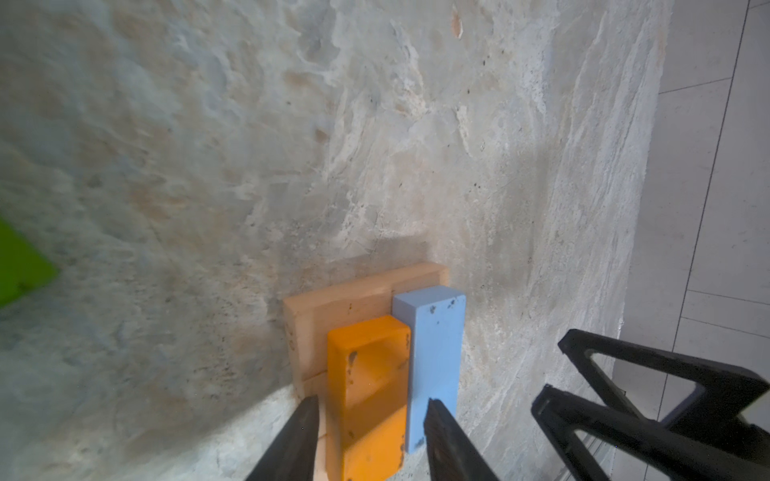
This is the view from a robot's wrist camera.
**Question:** how much further forward from the jaw tips to the orange bar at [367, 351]
**Answer:** Approximately 7 mm

**Question:** What lateral and vertical jog brings the TCP onto the line toward the orange bar?
**Answer:** Left by 1 mm / up by 20 mm

